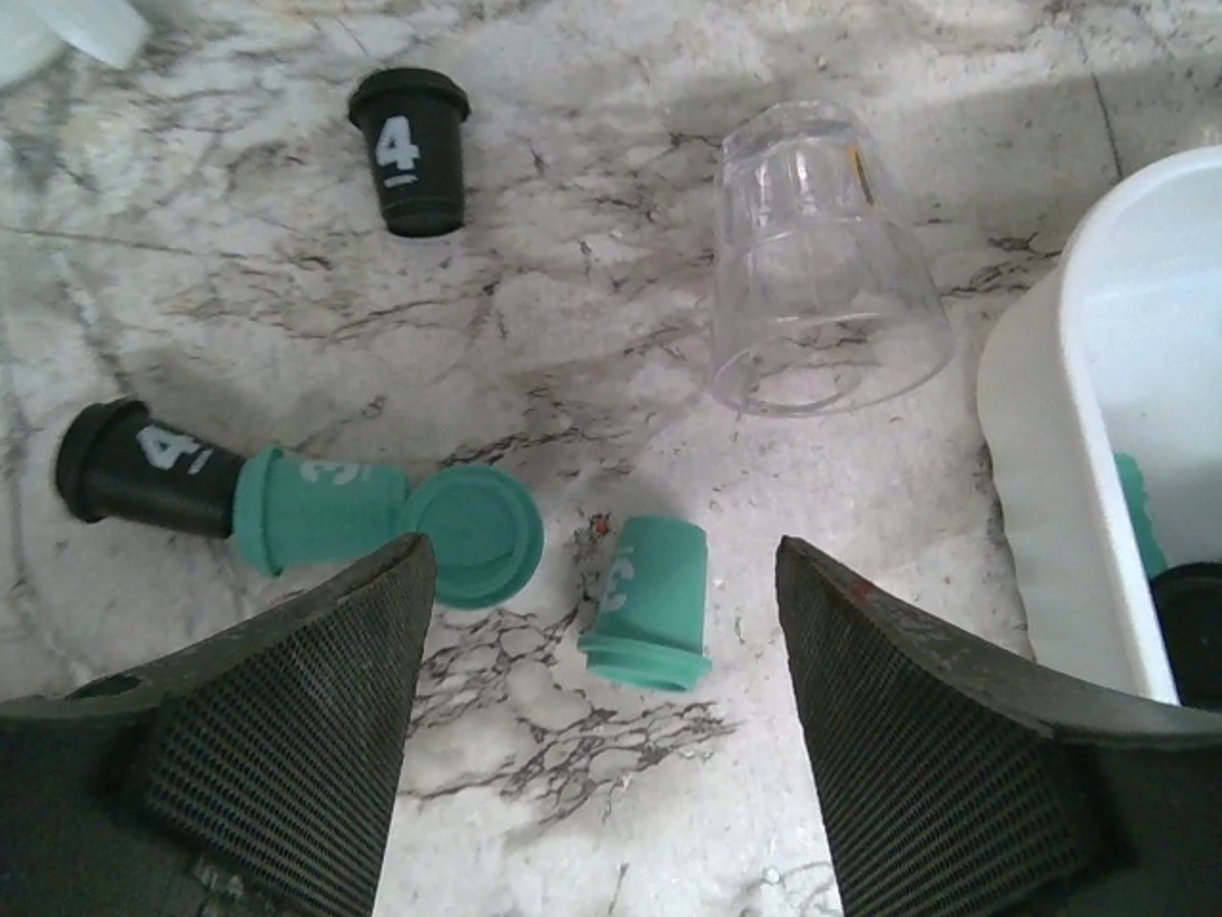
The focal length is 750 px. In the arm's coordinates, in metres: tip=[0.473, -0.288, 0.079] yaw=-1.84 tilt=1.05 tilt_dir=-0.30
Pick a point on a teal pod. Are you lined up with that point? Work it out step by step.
Teal pod: pixel (472, 539)
Spot straight below the gripper: (579, 564)
Error right in the picture ≈ -0.026 m
Error up in the picture ≈ 0.004 m
Picture right, in the arm's axes = (cos(yaw), sin(yaw)) = (cos(-1.84), sin(-1.84)) = (-0.266, -0.964)
Picture up, in the arm's axes = (-sin(yaw), cos(yaw)) = (0.964, -0.266)
Move = error right × picture right + error up × picture up = -0.026 × (-0.266, -0.964) + 0.004 × (0.964, -0.266) = (0.011, 0.024) m
Goal = tip + move = (0.473, -0.288) + (0.011, 0.024) = (0.484, -0.264) m
Distance to move = √(0.011² + 0.024²) = 0.026 m
Lined up (within 0.02 m)? 0.026 ≥ 0.02, so no
